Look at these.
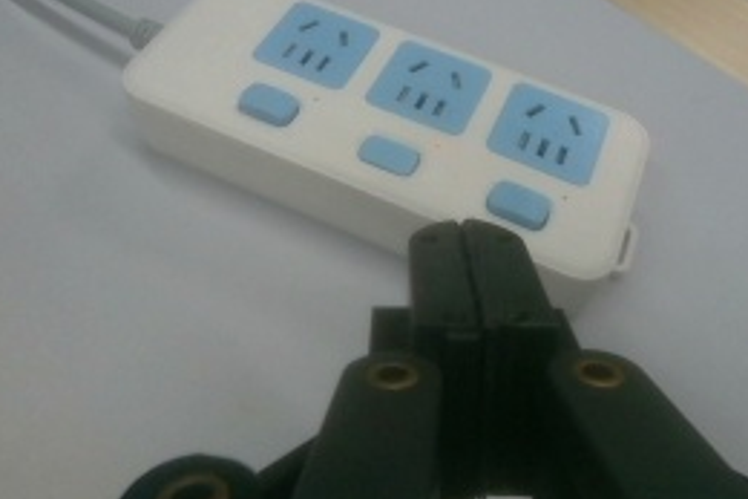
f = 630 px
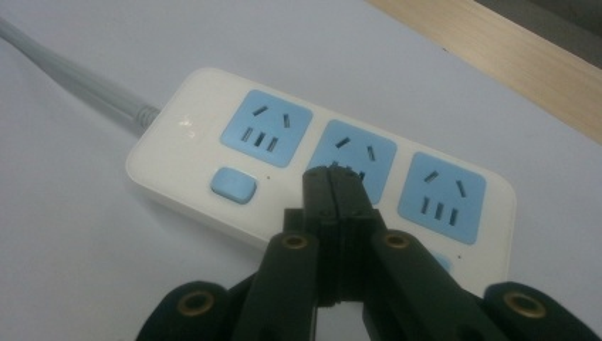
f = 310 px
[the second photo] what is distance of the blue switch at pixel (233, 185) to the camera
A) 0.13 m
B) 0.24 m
A
